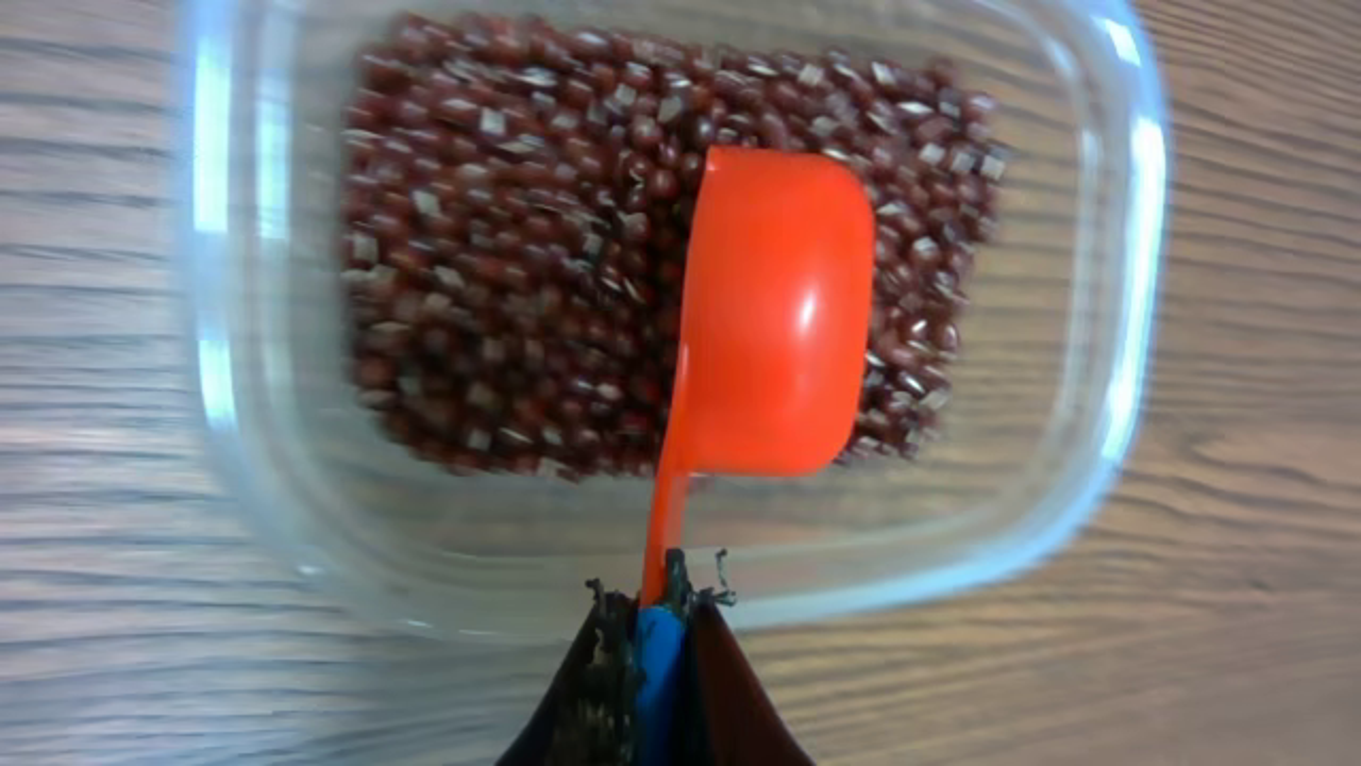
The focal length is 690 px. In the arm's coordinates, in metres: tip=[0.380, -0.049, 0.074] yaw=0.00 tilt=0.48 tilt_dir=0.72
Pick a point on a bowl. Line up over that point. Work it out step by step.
Bowl: at (456, 556)
Spot straight below the gripper: (556, 483)
Error right in the picture ~ -0.024 m
Error up in the picture ~ -0.016 m
Picture right, in the arm's axes = (cos(yaw), sin(yaw)) = (cos(0.00), sin(0.00)) = (1.000, 0.000)
Picture up, in the arm's axes = (-sin(yaw), cos(yaw)) = (0.000, 1.000)
Move = error right * picture right + error up * picture up = -0.024 * (1.000, 0.000) + (-0.016) * (0.000, 1.000) = (-0.024, -0.016) m
Goal = tip + move = (0.380, -0.049) + (-0.024, -0.016) = (0.356, -0.065) m
Distance to move = sqrt((-0.024)**2 + (-0.016)**2) = 0.029 m
Already lined up (within 0.02 m)? 0.029 >= 0.02, so no
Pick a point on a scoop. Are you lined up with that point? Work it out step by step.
Scoop: at (781, 232)
Spot straight below the gripper: (556, 483)
Error right in the picture ~ 0.026 m
Error up in the picture ~ 0.056 m
Picture right, in the arm's axes = (cos(yaw), sin(yaw)) = (cos(0.00), sin(0.00)) = (1.000, 0.000)
Picture up, in the arm's axes = (-sin(yaw), cos(yaw)) = (0.000, 1.000)
Move = error right * picture right + error up * picture up = 0.026 * (1.000, 0.000) + 0.056 * (0.000, 1.000) = (0.026, 0.056) m
Goal = tip + move = (0.380, -0.049) + (0.026, 0.056) = (0.406, 0.007) m
Distance to move = sqrt(0.026**2 + 0.056**2) = 0.062 m
Lined up (within 0.02 m)? 0.062 >= 0.02, so no
